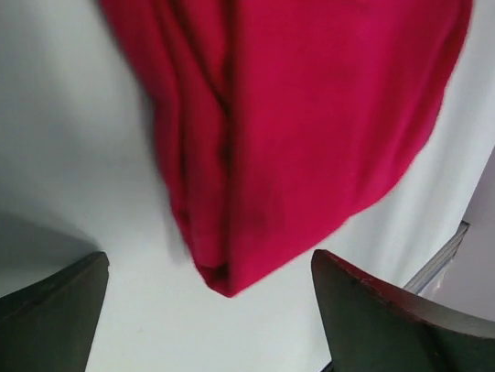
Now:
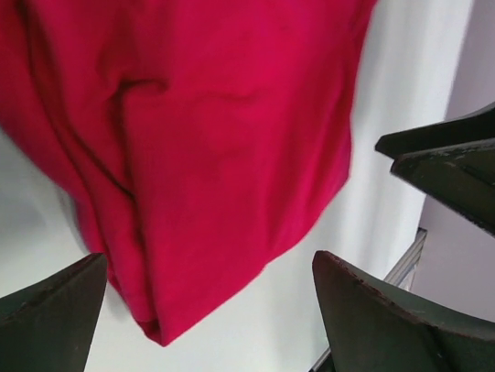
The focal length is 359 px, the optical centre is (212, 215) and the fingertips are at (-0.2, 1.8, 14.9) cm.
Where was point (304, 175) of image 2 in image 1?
[400, 123]
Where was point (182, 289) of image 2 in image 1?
[262, 231]
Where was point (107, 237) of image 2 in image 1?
[188, 153]
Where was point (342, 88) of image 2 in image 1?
[455, 22]
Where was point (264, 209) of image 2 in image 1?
[359, 153]
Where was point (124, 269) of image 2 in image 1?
[201, 197]
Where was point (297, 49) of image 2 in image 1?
out of view
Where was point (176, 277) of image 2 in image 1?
[258, 214]
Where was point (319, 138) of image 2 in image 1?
[420, 84]
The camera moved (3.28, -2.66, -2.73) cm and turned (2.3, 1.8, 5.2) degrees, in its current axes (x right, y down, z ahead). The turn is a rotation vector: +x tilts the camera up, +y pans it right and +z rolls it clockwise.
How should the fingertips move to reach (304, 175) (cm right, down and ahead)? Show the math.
Same point in image 1: (400, 123)
Lens distortion: small
With the camera's turn undone = (400, 123) rotated by (-2.3, -1.8, -5.2) degrees = (376, 124)
Disparity in x = 376 - 304 = 72 px
Pixels from centre = 376 - 212 = 164 px
Depth = (focal length * move right - pixels from centre * move ahead) / disparity = (359 * 3.28 - 164 * (-2.73)) / 72 = (1177.52 - (-447.72)) / 72 = 1625.24 / 72 = 22.6 cm
Right of the camera = (x - centre x) * depth / focal length = (304 - 212) * 22.6 / 359 = 5.8 cm
Down from the camera = (y - centre y) * depth / focal length = (175 - 215) * 22.6 / 359 = -2.5 cm
Offset = (right, down, depth) - fingertips = (5.8, -2.5, 22.6) - (-0.2, 1.8, 14.9) = (6.0, -4.3, 7.7) cm
Between the fingers? no
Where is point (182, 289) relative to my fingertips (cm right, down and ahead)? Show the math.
Same point in image 1: (262, 231)
Lens distortion: small
With the camera's turn undone = (262, 231) rotated by (-2.3, -1.8, -5.2) degrees = (253, 241)
Disparity in x = 253 - 182 = 71 px
Pixels from centre = 253 - 212 = 41 px
Depth = (focal length * move right - pixels from centre * move ahead) / disparity = (359 * 3.28 - 41 * (-2.73)) / 71 = (1177.52 - (-111.93)) / 71 = 1289.45 / 71 = 18.2 cm
Right of the camera = (x - centre x) * depth / focal length = (182 - 212) * 18.2 / 359 = -1.5 cm
Down from the camera = (y - centre y) * depth / focal length = (289 - 215) * 18.2 / 359 = 3.8 cm
Offset = (right, down, depth) - fingertips = (-1.5, 3.8, 18.2) - (-0.2, 1.8, 14.9) = (-1.3, 2.0, 3.3) cm
Between the fingers? no
